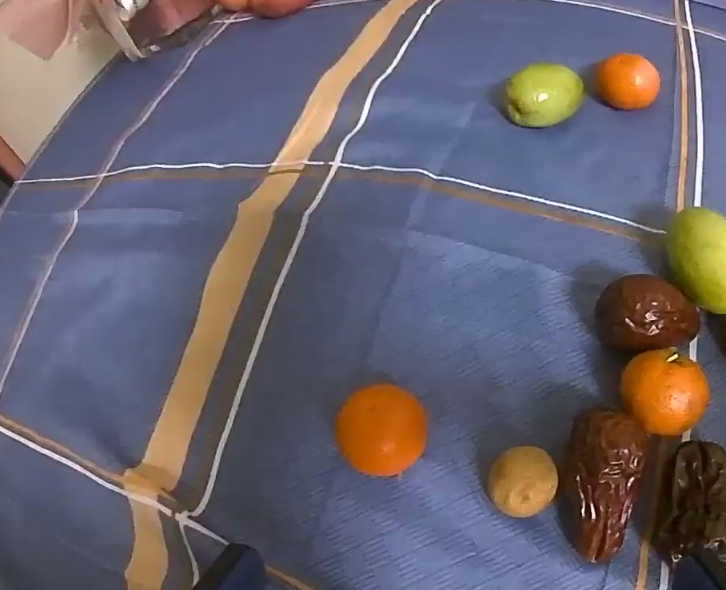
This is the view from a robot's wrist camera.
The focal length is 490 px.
**Question:** How far into the scene is the small tan fruit at (521, 480), counting from the camera? Round it.
**Answer:** The z-distance from the camera to the small tan fruit at (521, 480) is 0.16 metres.

**Question:** How far into the scene is the surface at (493, 400), counting from the camera? Round it.
**Answer:** The z-distance from the camera to the surface at (493, 400) is 0.19 metres.

**Question:** How far into the scene is the green fruit at (712, 257), counting from the camera? Round it.
**Answer:** The z-distance from the camera to the green fruit at (712, 257) is 0.16 metres.

**Question:** How far into the scene is the surface at (318, 14), counting from the camera? Round it.
**Answer:** The z-distance from the camera to the surface at (318, 14) is 0.40 metres.

**Question:** How far into the scene is the surface at (635, 285), counting from the camera? Round it.
**Answer:** The z-distance from the camera to the surface at (635, 285) is 0.17 metres.

